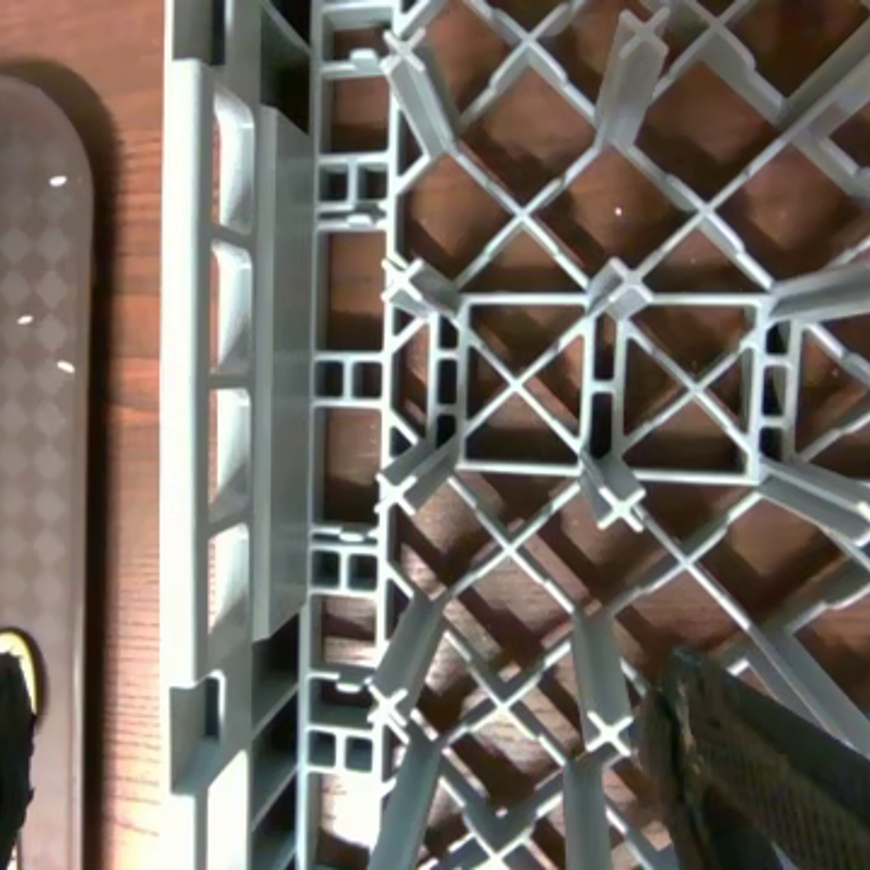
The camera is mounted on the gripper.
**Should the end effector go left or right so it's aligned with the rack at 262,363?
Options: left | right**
left

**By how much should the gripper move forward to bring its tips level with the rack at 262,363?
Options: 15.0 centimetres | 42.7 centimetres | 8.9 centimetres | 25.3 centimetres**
15.0 centimetres

